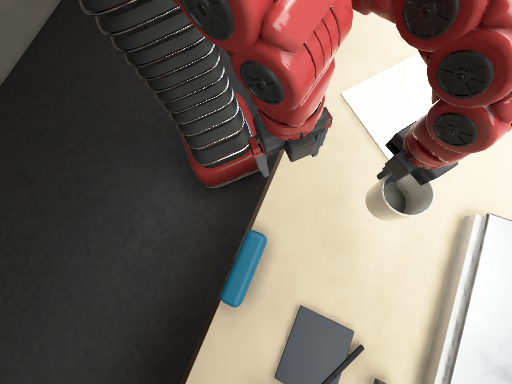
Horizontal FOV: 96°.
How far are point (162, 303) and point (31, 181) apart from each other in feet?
4.523

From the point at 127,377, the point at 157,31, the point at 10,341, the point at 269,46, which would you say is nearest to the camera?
the point at 269,46

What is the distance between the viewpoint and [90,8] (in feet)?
2.108

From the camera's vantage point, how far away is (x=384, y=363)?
1.813ft

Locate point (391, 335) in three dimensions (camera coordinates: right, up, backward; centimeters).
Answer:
(33.1, -35.1, -56.4)

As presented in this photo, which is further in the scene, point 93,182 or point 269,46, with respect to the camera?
point 93,182

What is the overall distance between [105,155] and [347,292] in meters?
1.800

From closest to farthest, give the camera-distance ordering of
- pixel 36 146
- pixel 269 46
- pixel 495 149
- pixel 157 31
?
pixel 269 46
pixel 495 149
pixel 157 31
pixel 36 146

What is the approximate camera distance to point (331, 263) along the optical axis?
24.47 inches

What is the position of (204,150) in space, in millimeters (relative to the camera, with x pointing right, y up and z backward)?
(-278, 224, -1246)

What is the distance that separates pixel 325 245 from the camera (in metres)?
0.635

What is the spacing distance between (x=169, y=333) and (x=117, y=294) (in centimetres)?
41.2

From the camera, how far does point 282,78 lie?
15.2 cm

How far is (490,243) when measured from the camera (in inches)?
21.10

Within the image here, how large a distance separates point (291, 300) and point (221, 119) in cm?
89.5

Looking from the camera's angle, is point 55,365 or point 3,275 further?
point 3,275

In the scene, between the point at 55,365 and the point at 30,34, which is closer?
the point at 55,365

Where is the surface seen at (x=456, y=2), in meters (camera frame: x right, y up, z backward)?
(0.138, 0.131, -0.159)

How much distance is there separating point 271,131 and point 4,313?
87.73 inches

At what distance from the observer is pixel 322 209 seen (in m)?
0.659

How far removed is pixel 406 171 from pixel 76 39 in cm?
278.0

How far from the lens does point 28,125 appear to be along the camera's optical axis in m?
1.850

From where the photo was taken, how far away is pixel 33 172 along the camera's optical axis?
1733mm
